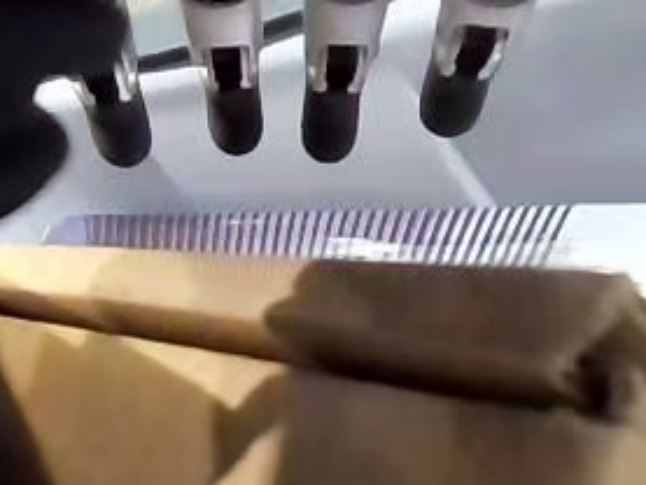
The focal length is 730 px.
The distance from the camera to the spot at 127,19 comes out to 7 cm.
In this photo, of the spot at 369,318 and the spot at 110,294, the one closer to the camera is the spot at 369,318.
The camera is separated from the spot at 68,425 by 10 cm.
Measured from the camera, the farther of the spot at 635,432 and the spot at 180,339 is the spot at 180,339.
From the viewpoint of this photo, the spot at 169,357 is 10 cm away.
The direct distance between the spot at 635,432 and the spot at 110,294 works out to 7 cm.
